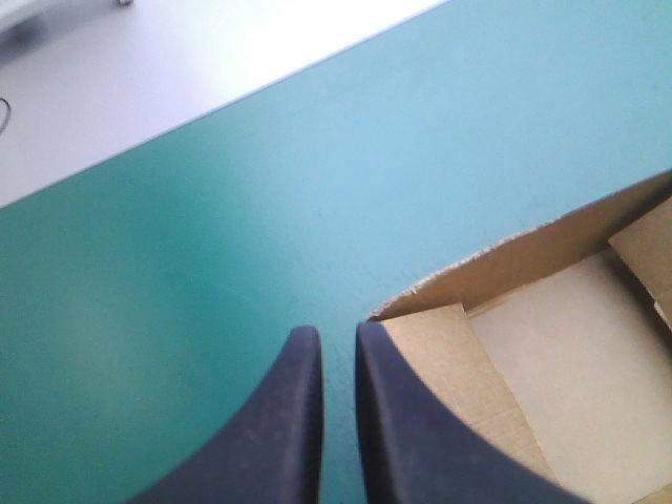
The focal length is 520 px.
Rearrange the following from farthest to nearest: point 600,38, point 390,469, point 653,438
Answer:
point 600,38 → point 653,438 → point 390,469

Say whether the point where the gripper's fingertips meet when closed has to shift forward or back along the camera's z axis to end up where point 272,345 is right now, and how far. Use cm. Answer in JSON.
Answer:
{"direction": "forward", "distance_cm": 33.3}

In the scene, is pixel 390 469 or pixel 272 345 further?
pixel 272 345

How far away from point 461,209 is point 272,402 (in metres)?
0.420

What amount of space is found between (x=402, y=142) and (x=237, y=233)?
186 mm

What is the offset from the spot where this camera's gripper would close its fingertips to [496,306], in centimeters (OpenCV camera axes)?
(13.7, 3.6, 32.1)

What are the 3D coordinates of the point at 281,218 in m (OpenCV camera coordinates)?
(-0.049, -0.007, 0.501)

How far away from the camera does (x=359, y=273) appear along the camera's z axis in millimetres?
469

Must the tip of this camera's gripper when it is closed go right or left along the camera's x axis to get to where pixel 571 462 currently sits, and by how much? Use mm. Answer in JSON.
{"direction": "right", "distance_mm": 177}

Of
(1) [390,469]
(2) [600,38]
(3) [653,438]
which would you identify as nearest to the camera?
(1) [390,469]

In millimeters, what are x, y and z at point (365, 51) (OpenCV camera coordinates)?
(37, -190, 566)

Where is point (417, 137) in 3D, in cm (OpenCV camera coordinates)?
(8.5, -8.9, 51.8)

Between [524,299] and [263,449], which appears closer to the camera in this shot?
[263,449]

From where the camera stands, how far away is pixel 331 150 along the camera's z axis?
0.524 metres

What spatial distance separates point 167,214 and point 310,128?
16.9 cm

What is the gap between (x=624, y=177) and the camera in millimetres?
473

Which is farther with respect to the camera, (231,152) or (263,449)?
(231,152)

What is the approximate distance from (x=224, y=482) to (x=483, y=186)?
0.457 meters

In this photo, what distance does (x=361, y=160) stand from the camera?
51.6 cm

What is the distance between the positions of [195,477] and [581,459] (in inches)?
16.17

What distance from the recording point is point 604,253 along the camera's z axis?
0.446 metres

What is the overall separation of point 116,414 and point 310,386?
1.395 ft

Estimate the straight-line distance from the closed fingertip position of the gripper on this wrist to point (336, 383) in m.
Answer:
0.330

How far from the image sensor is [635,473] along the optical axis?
0.383 meters

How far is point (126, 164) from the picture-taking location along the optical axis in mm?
552

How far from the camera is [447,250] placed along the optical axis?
0.467 meters

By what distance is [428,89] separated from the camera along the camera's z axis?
21.17 inches
